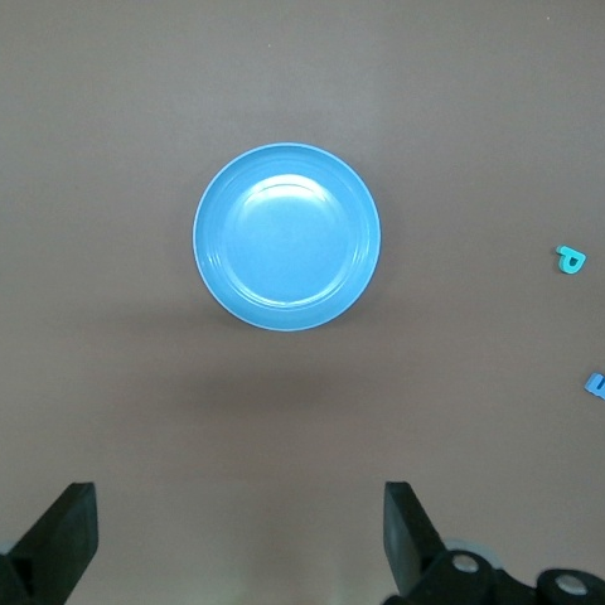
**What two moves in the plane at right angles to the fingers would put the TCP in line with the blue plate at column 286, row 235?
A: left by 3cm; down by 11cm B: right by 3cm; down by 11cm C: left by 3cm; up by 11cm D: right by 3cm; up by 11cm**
D

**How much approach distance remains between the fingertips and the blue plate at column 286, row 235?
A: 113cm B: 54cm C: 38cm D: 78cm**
C

